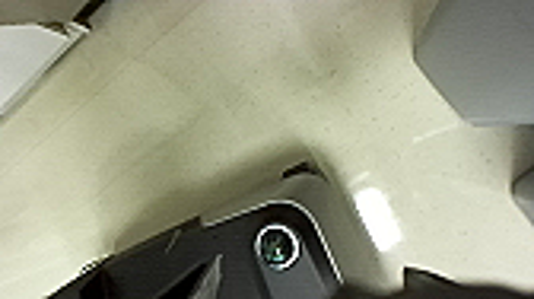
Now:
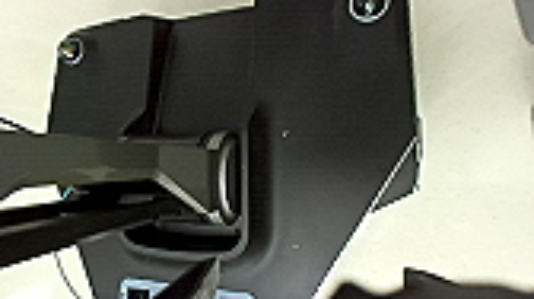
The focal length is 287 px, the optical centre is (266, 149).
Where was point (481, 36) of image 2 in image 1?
[375, 57]
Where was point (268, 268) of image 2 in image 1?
out of view
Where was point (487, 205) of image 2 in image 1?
[466, 223]
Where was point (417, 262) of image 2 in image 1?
out of view
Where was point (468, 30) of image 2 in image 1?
[360, 56]
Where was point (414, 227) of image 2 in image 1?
hidden
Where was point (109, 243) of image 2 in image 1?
out of view
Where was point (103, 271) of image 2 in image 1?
out of view
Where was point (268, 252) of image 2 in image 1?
out of view
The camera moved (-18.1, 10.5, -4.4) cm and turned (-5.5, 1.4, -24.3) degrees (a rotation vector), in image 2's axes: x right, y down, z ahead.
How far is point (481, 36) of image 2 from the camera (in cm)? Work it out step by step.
In image 1: (375, 57)
Lens distortion: small
With the camera's turn undone = (375, 57) rotated by (5.5, -1.4, 24.3) degrees = (404, 81)
Shift in x = 404 - 481 = -77 px
Pixels from centre = 404 - 266 = 138 px
Depth = (focal length · move right - pixels from centre · move ahead) / shift = (287 · (-18.1) - 138 · (-4.4)) / (-77) = (-5194.7 - (-607.2)) / (-77) = -4587.5 / (-77) = 59.6 cm
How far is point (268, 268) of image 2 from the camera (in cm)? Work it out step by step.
In image 1: out of view, so can't triangulate
Estimated depth ≈ 37.8 cm
